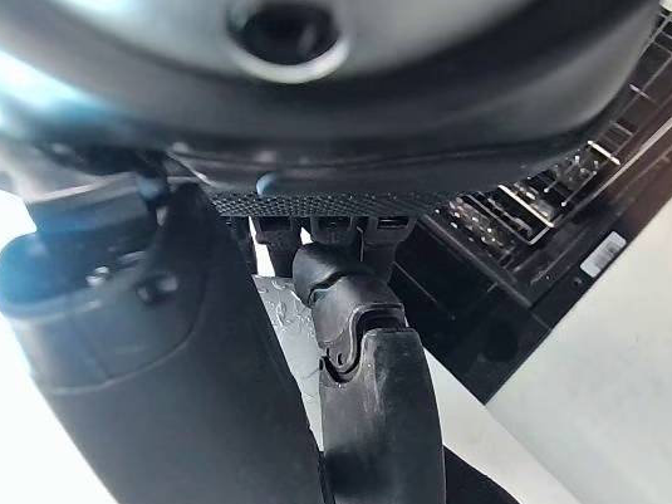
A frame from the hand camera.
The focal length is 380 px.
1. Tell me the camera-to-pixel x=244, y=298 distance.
6.5 cm
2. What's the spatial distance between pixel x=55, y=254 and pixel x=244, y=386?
3.4 cm
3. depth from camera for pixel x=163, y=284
5.2 cm
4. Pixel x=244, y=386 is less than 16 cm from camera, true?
yes
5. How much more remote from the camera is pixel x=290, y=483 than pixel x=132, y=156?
2.0 cm
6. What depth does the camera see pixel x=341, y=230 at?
10.9 cm
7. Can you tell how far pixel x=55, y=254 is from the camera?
4.9 cm
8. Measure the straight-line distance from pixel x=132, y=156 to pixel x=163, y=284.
1.8 cm
